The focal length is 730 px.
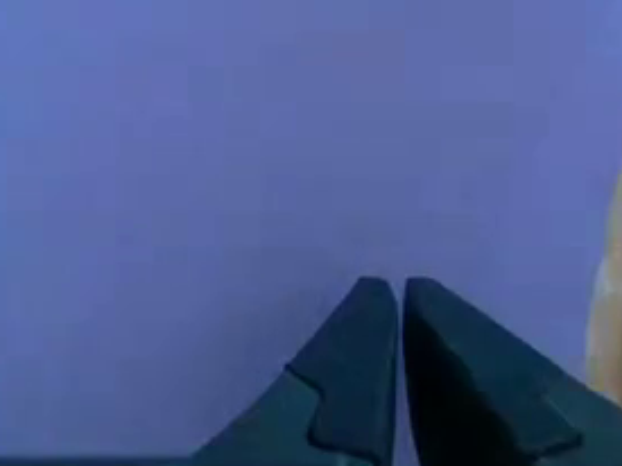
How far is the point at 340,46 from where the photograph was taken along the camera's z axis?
129mm

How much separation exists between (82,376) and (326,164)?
0.171 ft

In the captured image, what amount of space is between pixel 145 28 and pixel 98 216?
0.03 m

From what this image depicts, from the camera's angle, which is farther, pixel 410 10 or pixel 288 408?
pixel 410 10

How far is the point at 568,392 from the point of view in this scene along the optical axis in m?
0.07

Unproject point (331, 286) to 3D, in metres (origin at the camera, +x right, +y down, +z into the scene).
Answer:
(0.003, 0.009, 0.122)

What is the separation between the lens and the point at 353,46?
5.09 inches

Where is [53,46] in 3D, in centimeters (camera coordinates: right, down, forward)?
(-4.4, -3.2, 12.6)

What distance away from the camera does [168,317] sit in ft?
0.39

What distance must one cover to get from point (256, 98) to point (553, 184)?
0.177 feet

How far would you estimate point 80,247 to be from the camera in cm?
12.1

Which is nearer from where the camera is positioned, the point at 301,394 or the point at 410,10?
the point at 301,394

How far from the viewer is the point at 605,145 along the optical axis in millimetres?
129

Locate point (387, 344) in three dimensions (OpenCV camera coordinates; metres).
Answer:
(0.009, 0.012, 0.082)

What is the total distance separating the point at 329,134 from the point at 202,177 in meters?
0.02

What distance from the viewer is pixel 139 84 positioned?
126 millimetres

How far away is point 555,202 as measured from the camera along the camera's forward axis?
0.415ft

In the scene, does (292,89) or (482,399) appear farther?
(292,89)

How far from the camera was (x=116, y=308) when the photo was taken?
0.12 meters

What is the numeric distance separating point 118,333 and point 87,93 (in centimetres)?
4.1
